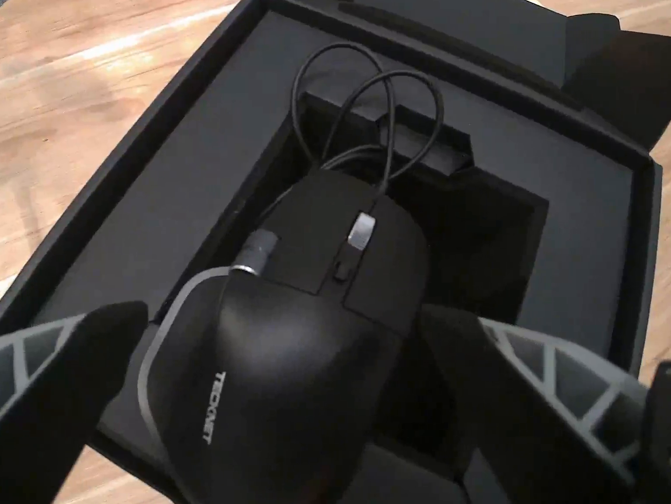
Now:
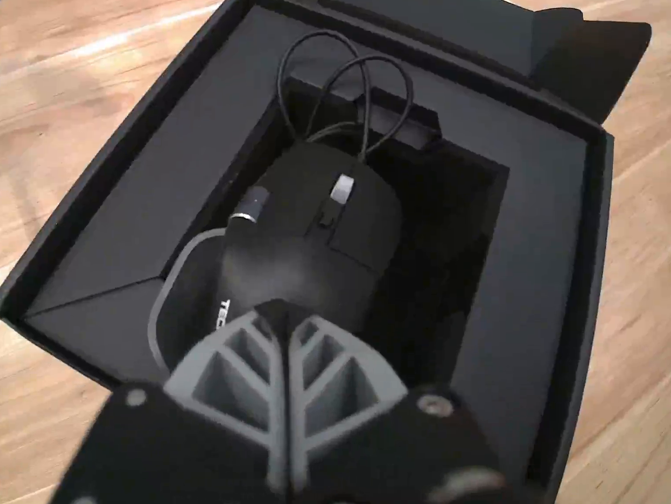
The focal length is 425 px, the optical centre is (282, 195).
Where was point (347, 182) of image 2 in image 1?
[367, 222]
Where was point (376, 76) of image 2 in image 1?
[402, 94]
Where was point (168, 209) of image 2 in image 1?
[167, 242]
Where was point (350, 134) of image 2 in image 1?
[371, 158]
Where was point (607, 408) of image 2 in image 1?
hidden
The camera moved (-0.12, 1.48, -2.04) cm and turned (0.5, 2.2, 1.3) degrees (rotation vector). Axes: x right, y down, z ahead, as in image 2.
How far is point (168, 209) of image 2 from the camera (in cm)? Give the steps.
Match in image 1: (167, 242)
Lens distortion: small
Corrected for the turn = (167, 242) rotated by (-0.5, -2.2, -1.3) degrees = (150, 249)
Shift in y = 249 − 209 = 40 px
Pixels from centre = 249 − 195 = 54 px
Depth = (focal length × move down − pixels from centre × move ahead) ÷ shift = (425 × 1.48 − 54 × (-2.04)) ÷ 40 = (629 − (-110.16)) ÷ 40 = 739.16 ÷ 40 = 18.5 cm
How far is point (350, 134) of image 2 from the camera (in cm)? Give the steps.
Match in image 1: (371, 158)
Lens distortion: small
Corrected for the turn = (371, 158) rotated by (-0.5, -2.2, -1.3) degrees = (353, 160)
Shift in y = 160 − 134 = 26 px
Pixels from centre = 160 − 195 = -35 px
Depth = (focal length × move down − pixels from centre × move ahead) ÷ shift = (425 × 1.48 − (-35) × (-2.04)) ÷ 26 = (629 − 71.4) ÷ 26 = 557.6 ÷ 26 = 21.4 cm
